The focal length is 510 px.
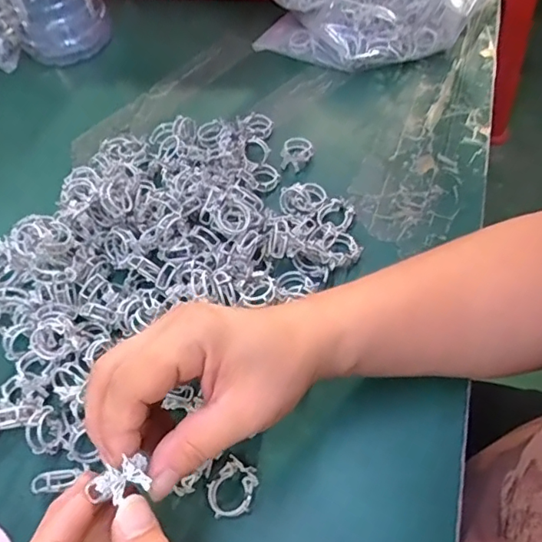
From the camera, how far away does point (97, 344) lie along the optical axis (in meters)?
0.33

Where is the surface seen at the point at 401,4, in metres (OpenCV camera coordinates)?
(0.117, -0.238, 0.460)

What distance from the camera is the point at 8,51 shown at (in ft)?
1.83

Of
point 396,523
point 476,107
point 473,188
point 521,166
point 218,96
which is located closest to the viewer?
point 396,523

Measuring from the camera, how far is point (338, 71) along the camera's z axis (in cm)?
49.6

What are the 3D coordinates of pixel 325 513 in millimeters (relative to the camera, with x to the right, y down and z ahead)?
(31, 139, 291)

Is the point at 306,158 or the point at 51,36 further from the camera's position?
the point at 51,36

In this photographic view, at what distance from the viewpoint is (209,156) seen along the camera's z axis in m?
0.42

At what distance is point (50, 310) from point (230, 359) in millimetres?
183

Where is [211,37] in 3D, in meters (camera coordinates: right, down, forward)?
(-0.069, -0.270, 0.594)

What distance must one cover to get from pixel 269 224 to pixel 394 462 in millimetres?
181

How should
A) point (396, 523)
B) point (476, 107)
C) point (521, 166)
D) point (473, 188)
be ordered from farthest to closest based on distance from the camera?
point (521, 166), point (476, 107), point (473, 188), point (396, 523)

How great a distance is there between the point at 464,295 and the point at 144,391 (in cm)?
18.0

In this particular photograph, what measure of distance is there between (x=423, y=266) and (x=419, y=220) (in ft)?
0.32

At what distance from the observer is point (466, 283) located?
0.29 metres

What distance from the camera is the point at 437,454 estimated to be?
0.987 feet

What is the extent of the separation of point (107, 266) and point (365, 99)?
10.93 inches

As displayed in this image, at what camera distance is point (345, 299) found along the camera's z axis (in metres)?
0.28

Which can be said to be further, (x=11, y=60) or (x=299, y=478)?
(x=11, y=60)

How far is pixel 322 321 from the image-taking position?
0.849 feet

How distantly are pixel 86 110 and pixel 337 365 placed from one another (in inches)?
16.37

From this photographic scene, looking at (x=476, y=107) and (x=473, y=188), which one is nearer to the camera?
(x=473, y=188)

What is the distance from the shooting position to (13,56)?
1.829 feet
